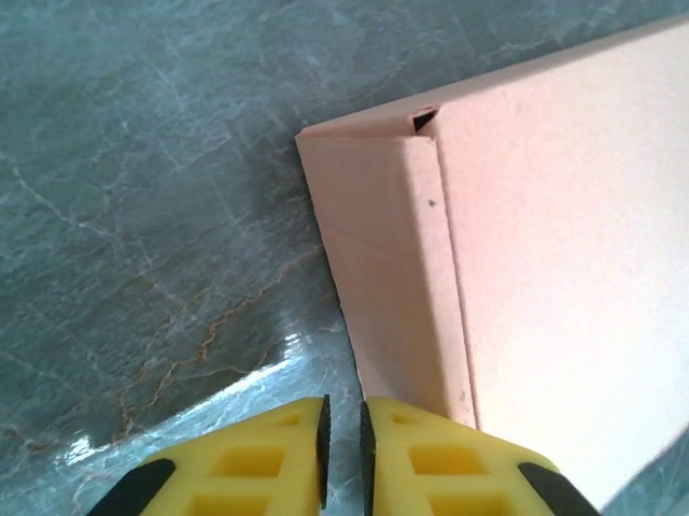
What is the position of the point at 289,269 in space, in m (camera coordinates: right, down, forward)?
(-0.012, 0.003, 0.103)

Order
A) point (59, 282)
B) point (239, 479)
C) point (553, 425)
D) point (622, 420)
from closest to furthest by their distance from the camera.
point (239, 479) < point (59, 282) < point (553, 425) < point (622, 420)

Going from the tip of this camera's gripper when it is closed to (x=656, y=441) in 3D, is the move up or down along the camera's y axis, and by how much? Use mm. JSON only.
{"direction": "down", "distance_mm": 28}

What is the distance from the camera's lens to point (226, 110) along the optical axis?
0.286ft

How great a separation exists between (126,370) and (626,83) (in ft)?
0.39

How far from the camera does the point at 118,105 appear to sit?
0.254ft

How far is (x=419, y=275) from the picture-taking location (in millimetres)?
71

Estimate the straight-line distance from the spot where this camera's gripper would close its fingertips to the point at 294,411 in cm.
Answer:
1.7

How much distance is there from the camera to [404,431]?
0.237 feet

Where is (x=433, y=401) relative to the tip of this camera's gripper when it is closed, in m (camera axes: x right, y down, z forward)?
(0.017, -0.007, -0.011)

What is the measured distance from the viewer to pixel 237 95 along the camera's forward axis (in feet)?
0.29

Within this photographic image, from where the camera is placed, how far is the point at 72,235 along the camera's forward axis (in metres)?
0.08

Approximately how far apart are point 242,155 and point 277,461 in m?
0.06

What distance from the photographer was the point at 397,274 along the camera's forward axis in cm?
7.7

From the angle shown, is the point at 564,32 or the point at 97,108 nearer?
the point at 97,108

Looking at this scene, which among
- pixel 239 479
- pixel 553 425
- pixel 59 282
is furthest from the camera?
pixel 553 425

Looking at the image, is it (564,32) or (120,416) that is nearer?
(120,416)

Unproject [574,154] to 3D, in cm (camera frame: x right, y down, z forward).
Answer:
(4.6, -2.0, 8.2)

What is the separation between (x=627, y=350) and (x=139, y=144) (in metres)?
0.13

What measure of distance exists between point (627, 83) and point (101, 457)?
0.14 meters

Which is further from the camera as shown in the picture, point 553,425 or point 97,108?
point 553,425

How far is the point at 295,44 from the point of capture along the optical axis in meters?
0.09

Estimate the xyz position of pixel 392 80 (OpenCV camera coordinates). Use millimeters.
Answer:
(13, -45, 105)

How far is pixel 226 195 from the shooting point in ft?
0.30

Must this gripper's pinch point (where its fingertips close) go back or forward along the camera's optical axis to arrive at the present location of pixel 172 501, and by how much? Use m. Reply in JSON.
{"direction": "back", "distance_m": 0.039}

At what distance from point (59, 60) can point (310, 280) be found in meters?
0.07

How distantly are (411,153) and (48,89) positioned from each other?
63mm
